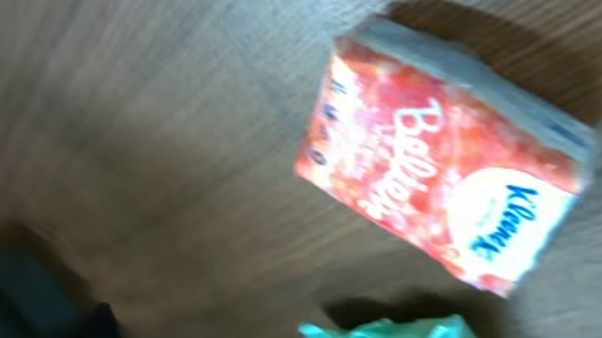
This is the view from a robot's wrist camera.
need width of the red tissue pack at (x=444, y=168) Approx. 7.1 cm
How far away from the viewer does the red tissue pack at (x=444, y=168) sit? Approx. 13.7 cm
